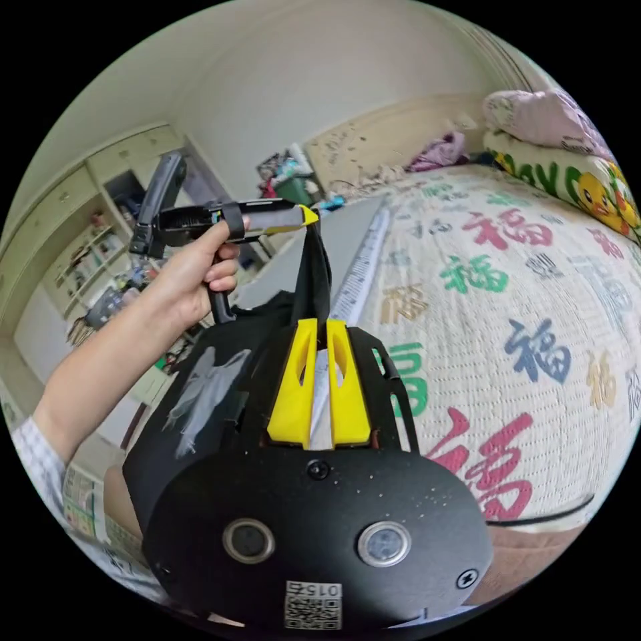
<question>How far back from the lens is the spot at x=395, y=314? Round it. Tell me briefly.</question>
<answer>From the viewpoint of this photo, the spot at x=395, y=314 is 38 centimeters away.</answer>
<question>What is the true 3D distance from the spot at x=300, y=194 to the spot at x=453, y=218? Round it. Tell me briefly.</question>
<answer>Straight-line distance, the spot at x=300, y=194 to the spot at x=453, y=218: 219 centimeters.</answer>
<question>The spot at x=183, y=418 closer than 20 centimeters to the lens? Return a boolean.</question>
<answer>false</answer>
